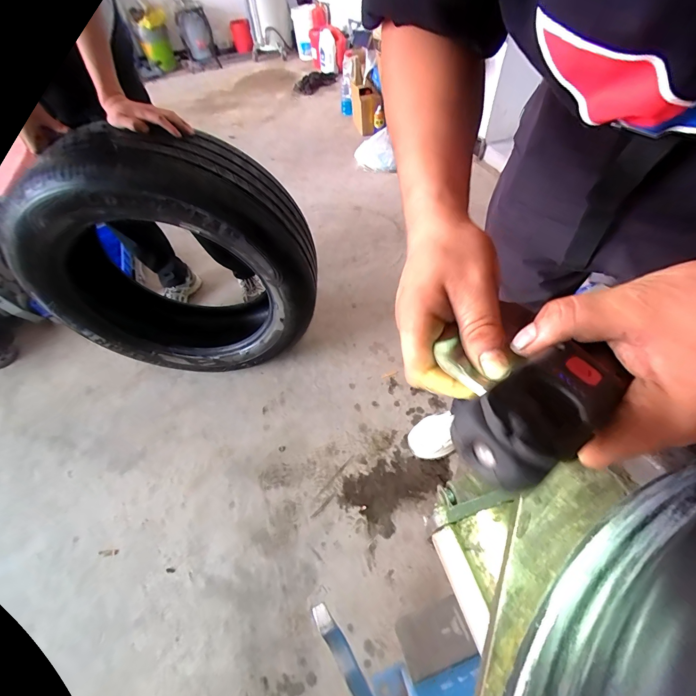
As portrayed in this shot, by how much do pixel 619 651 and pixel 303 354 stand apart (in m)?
1.090

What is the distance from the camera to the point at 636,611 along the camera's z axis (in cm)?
14.1

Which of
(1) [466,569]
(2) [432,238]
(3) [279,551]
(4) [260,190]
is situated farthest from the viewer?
(3) [279,551]

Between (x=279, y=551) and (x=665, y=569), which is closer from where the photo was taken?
(x=665, y=569)

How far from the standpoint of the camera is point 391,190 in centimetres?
186.1

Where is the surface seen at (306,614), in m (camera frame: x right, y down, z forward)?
(-0.089, 0.577, 0.732)

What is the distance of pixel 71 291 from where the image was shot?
2.800 ft

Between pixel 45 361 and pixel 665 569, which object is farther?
pixel 45 361

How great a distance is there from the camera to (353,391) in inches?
42.45

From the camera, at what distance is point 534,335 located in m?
0.189

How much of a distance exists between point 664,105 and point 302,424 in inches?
37.83

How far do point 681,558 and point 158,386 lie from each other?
1251mm

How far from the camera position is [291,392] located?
109.0cm

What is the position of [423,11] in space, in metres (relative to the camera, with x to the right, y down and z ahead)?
(0.054, -0.243, 0.243)

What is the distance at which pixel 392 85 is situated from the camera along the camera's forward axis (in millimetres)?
307

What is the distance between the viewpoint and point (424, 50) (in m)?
0.278

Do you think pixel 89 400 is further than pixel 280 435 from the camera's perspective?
Yes

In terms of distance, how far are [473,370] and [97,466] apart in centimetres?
116.5

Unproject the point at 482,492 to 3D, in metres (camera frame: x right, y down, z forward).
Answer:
(0.117, 0.125, 0.297)

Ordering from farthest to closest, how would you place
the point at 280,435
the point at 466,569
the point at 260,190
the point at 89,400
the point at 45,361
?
the point at 45,361
the point at 89,400
the point at 280,435
the point at 260,190
the point at 466,569

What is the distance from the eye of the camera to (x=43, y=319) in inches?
49.77

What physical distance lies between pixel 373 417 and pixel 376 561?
371 mm

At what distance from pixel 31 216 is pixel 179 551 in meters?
0.812
